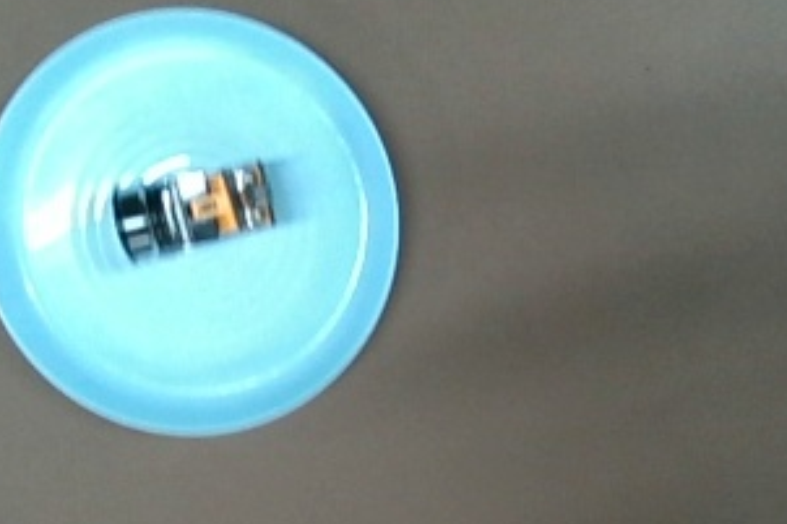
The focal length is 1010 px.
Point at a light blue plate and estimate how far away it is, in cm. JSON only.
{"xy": [214, 334], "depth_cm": 46.8}
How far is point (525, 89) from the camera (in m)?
0.461
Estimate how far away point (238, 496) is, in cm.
48.6
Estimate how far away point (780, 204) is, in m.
0.475
